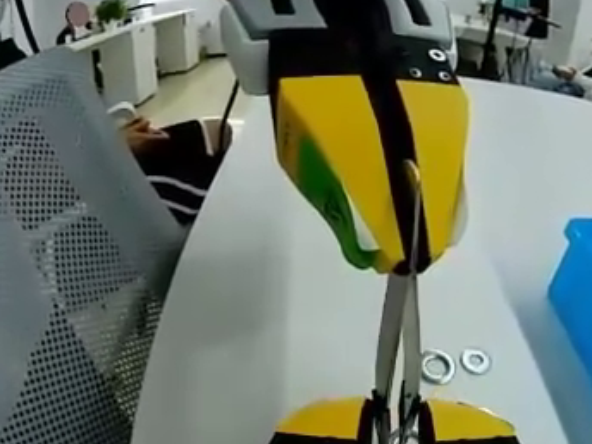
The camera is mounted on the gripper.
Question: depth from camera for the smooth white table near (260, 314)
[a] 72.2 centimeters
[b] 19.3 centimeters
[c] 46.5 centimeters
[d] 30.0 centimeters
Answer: [b] 19.3 centimeters

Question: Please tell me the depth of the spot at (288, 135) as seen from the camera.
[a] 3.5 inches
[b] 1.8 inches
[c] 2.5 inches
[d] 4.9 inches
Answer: [a] 3.5 inches

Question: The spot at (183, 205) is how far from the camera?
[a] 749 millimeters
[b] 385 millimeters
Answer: [a] 749 millimeters

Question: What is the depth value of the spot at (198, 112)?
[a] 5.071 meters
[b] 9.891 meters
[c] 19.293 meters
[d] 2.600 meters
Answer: [d] 2.600 meters

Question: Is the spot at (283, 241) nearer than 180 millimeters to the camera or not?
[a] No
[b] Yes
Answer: [a] No

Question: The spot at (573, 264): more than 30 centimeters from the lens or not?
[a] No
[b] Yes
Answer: [a] No

